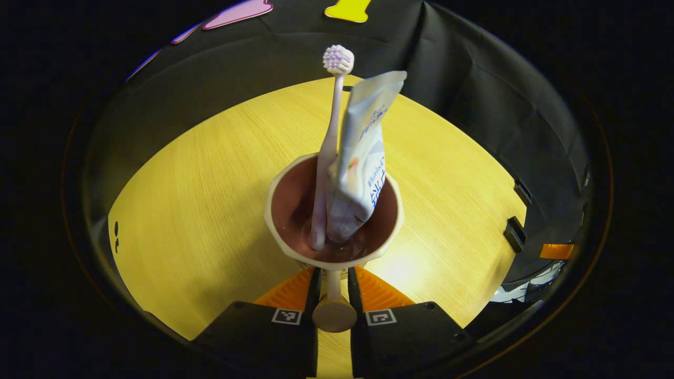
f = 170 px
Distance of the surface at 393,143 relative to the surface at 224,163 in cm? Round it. 31 cm
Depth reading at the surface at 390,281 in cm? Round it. 17 cm
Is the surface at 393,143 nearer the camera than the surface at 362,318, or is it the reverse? the surface at 362,318
